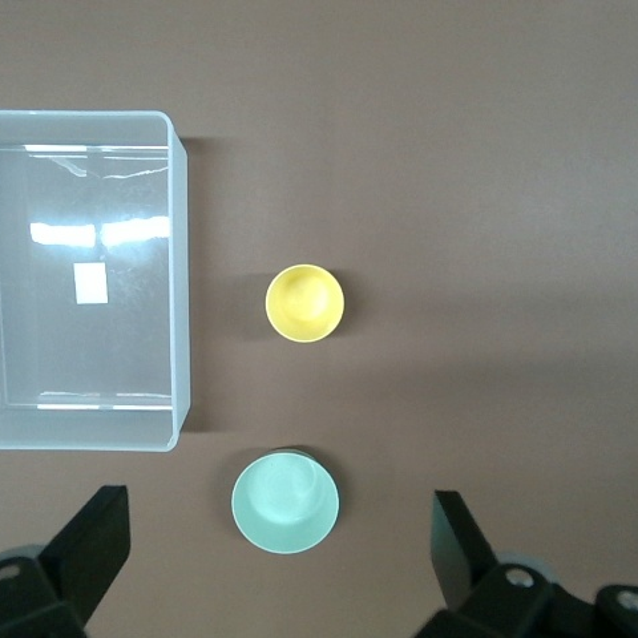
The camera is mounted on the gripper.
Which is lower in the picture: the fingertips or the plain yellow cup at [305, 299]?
The fingertips.
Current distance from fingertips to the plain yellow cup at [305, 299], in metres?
~0.433 m.
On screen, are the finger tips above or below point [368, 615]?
Above.
